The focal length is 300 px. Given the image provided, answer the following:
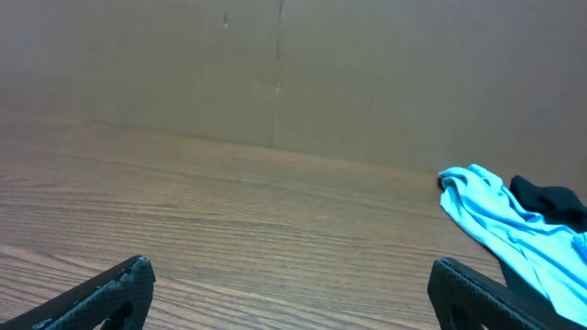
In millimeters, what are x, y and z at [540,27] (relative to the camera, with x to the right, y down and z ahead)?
(416, -228, 491)

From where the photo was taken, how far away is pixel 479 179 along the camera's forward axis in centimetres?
48.0

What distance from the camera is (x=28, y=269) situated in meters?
0.30

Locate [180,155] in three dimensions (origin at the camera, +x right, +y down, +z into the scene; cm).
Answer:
(-21.1, -1.6, 56.8)

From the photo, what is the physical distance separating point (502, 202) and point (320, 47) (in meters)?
0.40

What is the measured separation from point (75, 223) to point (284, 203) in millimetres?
277

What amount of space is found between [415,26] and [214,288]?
1.684 feet

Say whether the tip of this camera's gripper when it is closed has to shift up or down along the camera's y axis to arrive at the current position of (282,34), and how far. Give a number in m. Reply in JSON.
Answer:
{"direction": "up", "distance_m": 0.272}

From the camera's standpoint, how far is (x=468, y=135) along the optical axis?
0.58m

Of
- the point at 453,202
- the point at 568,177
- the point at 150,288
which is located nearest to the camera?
the point at 150,288

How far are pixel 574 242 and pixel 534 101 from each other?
0.27m

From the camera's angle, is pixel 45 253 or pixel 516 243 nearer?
pixel 45 253

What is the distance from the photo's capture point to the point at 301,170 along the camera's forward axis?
571 mm

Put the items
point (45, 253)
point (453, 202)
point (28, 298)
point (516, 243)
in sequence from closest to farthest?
point (28, 298), point (45, 253), point (516, 243), point (453, 202)

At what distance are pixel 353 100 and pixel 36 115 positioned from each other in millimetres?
712

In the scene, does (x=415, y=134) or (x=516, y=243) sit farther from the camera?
(x=415, y=134)

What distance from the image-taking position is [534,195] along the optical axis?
46.8 centimetres

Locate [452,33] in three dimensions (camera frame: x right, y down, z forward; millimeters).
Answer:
(279, -225, 509)

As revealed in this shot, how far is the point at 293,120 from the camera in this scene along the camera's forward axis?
0.61 metres

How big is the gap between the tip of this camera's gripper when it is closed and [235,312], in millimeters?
225

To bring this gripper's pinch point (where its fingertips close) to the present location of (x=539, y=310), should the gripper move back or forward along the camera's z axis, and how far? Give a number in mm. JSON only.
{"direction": "back", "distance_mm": 34}

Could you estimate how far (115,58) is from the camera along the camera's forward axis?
600mm

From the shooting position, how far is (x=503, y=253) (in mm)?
390

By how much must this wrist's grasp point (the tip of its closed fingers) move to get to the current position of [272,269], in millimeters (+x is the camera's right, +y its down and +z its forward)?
(-20, 86, 244)

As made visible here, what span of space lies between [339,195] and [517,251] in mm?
253

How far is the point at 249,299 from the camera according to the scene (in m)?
0.30

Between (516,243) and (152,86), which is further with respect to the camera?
(152,86)
